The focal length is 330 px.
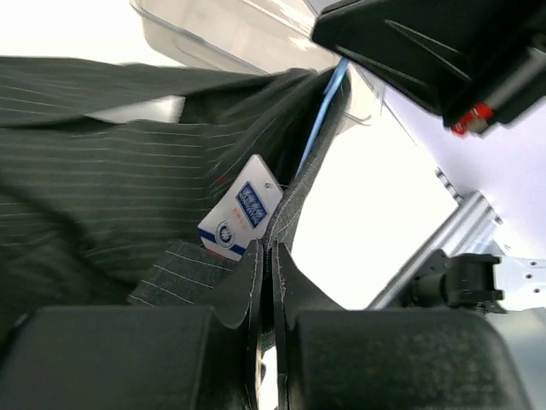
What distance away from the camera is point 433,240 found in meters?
0.628

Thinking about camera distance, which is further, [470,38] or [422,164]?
[422,164]

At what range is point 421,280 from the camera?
55.2 cm

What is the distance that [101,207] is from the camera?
12.88 inches

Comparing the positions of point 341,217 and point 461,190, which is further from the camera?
point 461,190

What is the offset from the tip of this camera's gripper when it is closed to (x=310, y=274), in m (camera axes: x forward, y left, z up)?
(0.356, -0.056, -0.082)

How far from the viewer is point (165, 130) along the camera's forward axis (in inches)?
14.40

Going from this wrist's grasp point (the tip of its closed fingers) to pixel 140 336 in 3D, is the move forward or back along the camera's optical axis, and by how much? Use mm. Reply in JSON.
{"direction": "back", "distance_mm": 117}

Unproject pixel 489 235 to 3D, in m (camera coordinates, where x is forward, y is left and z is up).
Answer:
(0.695, -0.454, -0.057)

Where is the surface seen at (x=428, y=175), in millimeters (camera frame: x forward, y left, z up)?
(687, -320, 68)

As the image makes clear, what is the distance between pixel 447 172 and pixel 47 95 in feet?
2.427

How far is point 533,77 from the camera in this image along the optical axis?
13.9cm

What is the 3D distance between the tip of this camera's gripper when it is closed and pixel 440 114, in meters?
0.116

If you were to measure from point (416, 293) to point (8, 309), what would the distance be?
539 mm

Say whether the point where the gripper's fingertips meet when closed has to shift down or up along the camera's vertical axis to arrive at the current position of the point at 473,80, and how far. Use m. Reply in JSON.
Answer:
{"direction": "up", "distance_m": 0.080}

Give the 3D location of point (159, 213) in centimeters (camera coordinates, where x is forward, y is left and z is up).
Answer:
(34.5, 12.0, -0.5)

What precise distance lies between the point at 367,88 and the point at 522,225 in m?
0.445

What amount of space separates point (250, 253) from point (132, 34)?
0.538m

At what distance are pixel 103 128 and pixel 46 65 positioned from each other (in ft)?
0.365

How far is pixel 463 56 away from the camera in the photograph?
0.159 m

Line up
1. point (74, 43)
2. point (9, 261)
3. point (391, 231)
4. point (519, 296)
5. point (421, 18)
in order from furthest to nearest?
point (391, 231) → point (74, 43) → point (519, 296) → point (9, 261) → point (421, 18)

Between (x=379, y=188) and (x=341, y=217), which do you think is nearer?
(x=341, y=217)

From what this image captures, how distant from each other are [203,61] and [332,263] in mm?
372

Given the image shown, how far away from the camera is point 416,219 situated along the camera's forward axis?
631 mm

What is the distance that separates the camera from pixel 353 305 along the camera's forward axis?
20.38 inches

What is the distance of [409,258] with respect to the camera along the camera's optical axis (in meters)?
0.594

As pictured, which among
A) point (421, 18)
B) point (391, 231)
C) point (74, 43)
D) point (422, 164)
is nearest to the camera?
point (421, 18)
